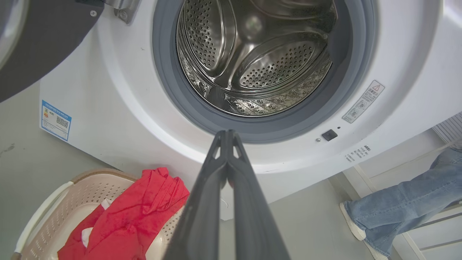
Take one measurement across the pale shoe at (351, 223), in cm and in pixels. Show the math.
True size: about 29.6 cm
Opposite edges: (340, 208), (363, 239)
Apparent size = sqrt((363 - 340)^2 + (239 - 208)^2) = 39 px
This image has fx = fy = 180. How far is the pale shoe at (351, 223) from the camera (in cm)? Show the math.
Depth = focal length * true size / apparent size = 180 * 29.6 / 39 = 136.6 cm
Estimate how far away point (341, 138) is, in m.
0.353
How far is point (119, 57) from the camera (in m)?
0.305
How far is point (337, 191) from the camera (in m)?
1.496
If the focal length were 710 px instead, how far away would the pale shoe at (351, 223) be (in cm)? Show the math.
Depth = focal length * true size / apparent size = 710 * 29.6 / 39 = 538.9 cm
